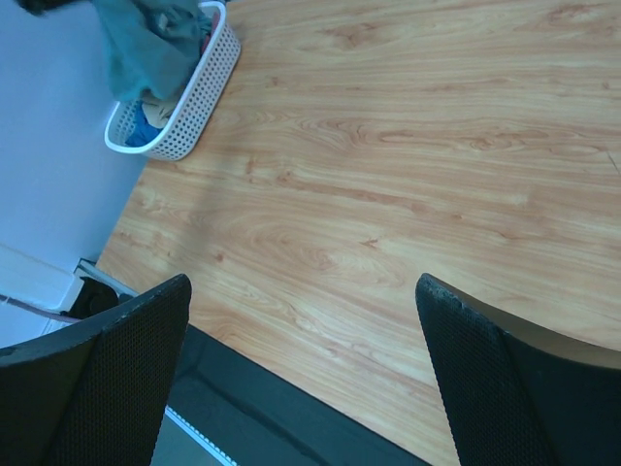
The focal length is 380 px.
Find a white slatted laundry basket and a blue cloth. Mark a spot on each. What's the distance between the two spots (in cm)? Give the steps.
White slatted laundry basket: at (178, 138), depth ≈ 71.5 cm
Blue cloth: at (153, 38), depth ≈ 64.8 cm
Gap across the image ≈ 16.0 cm
Depth gap = 71.5 − 64.8 = 6.7 cm
Straight-line distance = √(gap across the image² + depth gap²) = √(16.0² + 6.7²) = 17.3 cm
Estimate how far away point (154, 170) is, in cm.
81.5
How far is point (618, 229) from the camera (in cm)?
35.7
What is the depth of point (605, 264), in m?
0.353
